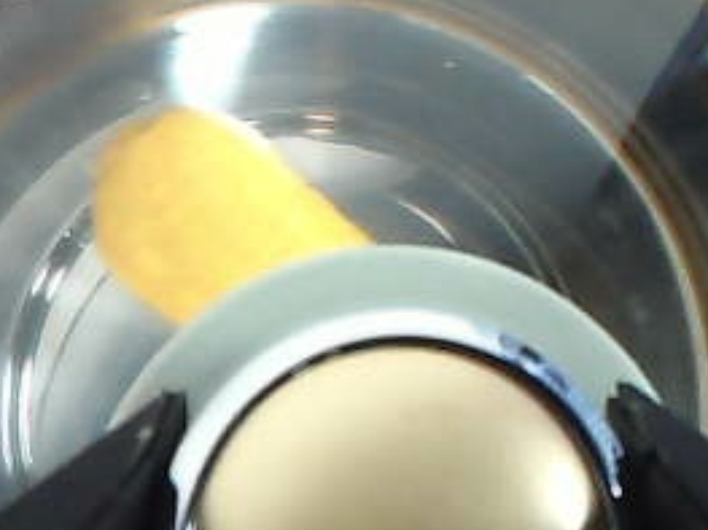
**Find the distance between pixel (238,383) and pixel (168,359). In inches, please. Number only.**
0.7

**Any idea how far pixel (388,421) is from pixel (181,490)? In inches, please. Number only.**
0.7

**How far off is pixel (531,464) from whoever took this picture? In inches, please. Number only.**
4.2

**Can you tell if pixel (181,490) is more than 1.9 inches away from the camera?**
yes

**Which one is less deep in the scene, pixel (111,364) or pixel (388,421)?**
pixel (388,421)

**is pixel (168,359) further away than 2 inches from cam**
yes

